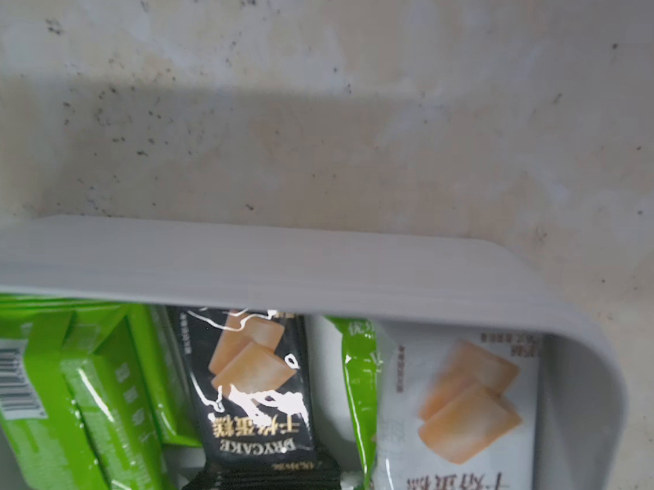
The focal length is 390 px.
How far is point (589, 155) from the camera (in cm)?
11.7
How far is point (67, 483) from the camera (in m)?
0.13
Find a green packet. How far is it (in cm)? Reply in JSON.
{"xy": [55, 366], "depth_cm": 11.6}
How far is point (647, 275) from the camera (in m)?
0.13
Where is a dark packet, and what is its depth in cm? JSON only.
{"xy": [241, 346], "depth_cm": 12.5}
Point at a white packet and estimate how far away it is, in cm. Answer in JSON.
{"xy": [458, 380], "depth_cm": 10.5}
